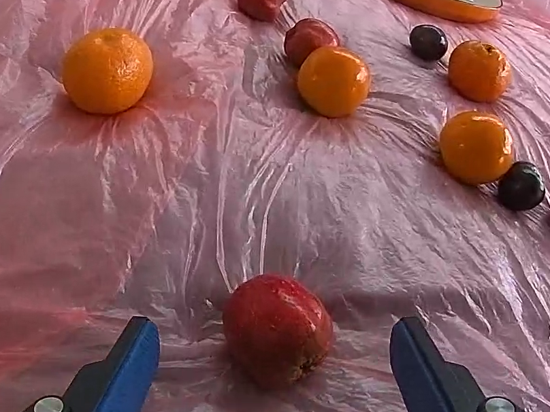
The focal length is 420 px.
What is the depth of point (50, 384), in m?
0.110
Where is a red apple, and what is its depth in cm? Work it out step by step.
Location: (278, 328)
Edge pixels: (236, 288), (313, 369)
Apparent size = √((313 - 236)² + (369 - 288)²) = 112 px
Physical size ≈ 3.4 cm
Distance from the camera = focal length × physical size / apparent size = 420 × 3.4 / 112 = 12.8 cm
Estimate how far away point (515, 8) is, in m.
0.384
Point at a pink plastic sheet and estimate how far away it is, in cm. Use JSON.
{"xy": [24, 224], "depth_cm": 13.8}
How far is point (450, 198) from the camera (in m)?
0.187
